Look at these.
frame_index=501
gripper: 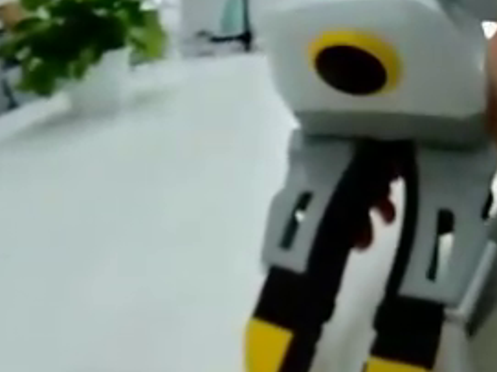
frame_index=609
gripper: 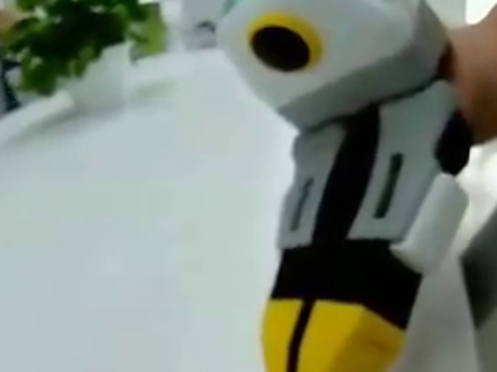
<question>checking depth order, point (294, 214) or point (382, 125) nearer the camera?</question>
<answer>point (382, 125)</answer>
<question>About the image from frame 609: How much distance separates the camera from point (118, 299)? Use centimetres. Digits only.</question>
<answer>22.4</answer>
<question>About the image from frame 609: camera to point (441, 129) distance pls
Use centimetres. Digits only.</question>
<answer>11.7</answer>
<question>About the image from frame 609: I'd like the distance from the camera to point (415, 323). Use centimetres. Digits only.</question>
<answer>18.1</answer>
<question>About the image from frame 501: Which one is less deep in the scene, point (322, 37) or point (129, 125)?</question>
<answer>point (322, 37)</answer>
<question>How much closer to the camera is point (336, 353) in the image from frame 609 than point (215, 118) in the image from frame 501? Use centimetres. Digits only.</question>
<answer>51.5</answer>
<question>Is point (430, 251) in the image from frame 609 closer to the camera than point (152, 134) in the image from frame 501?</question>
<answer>Yes</answer>
